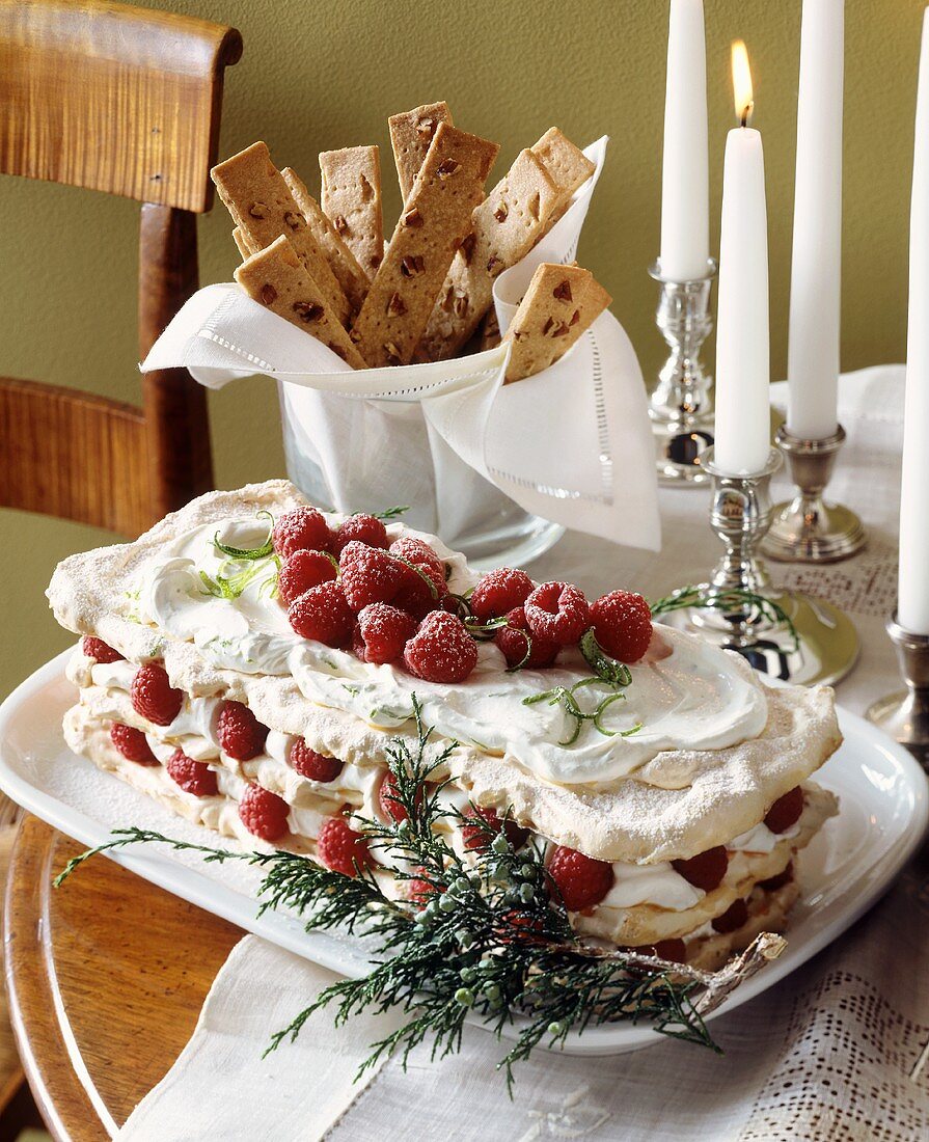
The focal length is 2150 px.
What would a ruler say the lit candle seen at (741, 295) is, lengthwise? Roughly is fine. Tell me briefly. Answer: It comes to about 183 mm.
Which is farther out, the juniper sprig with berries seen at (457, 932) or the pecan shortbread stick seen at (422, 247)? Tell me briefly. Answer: the pecan shortbread stick
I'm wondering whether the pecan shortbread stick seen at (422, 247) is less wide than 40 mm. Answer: Yes
